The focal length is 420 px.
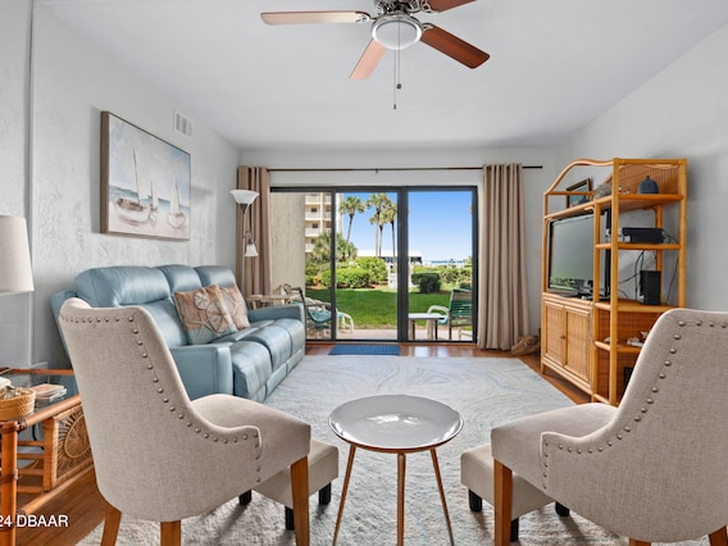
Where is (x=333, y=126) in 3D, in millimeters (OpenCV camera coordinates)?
(-306, -1506, 4272)

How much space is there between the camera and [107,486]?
1.27m

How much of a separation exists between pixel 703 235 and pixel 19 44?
4077 mm

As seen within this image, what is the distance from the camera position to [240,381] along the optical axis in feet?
8.46

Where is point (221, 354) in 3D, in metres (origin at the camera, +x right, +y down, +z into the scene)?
(-0.82, 0.47, 2.41)

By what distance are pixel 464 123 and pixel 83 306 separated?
12.5ft

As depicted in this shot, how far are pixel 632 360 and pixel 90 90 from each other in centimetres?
400

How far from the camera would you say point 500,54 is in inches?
109

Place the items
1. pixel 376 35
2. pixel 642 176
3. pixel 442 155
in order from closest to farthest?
pixel 376 35 < pixel 642 176 < pixel 442 155

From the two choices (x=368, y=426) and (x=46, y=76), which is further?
(x=46, y=76)

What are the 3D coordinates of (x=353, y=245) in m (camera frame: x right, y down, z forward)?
(-0.14, -0.35, 5.33)

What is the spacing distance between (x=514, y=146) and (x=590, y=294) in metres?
2.38

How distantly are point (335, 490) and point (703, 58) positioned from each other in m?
3.35

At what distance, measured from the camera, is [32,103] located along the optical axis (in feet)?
7.30

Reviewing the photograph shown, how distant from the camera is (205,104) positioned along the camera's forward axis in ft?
12.2

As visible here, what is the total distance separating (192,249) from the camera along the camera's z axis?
4111mm

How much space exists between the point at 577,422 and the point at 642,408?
0.46 meters

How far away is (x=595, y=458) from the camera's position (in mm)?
1142

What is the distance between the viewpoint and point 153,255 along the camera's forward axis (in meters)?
3.43

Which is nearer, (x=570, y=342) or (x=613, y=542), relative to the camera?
(x=613, y=542)

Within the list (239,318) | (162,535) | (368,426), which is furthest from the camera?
(239,318)

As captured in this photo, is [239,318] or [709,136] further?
[239,318]

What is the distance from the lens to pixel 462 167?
5065mm
